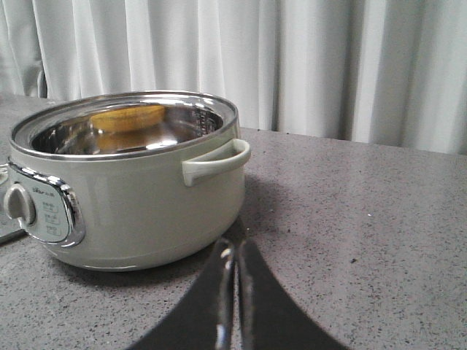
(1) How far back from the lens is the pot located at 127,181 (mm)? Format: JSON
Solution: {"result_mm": 305}
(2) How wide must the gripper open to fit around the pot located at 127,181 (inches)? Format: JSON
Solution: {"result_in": 8.7}
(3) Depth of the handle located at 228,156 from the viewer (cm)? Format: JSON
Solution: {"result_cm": 34.1}
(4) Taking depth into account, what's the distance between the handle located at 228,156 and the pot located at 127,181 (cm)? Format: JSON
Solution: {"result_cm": 9.5}
